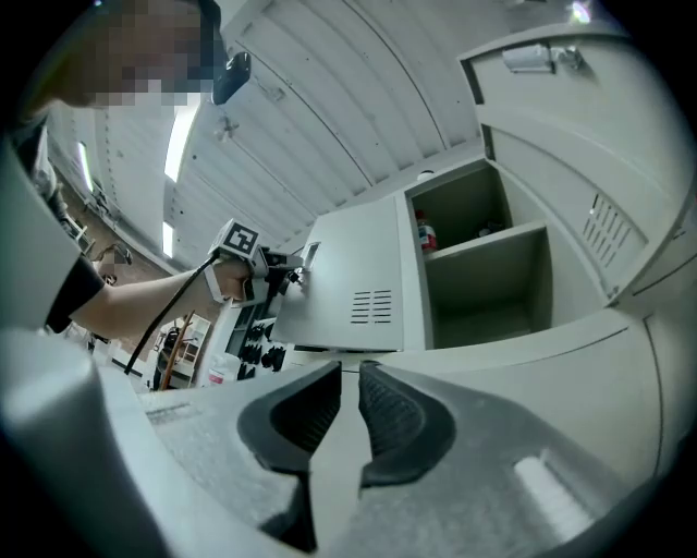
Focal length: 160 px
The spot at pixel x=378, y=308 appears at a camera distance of 27.0 centimetres.
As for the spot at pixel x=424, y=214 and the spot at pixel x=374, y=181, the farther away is the spot at pixel x=374, y=181.
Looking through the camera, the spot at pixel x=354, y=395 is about 21.2 centimetres away.
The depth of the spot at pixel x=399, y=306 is 24.9 centimetres.
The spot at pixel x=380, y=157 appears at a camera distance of 120.4 centimetres.
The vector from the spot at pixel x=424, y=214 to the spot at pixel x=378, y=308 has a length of 36.8 centimetres.
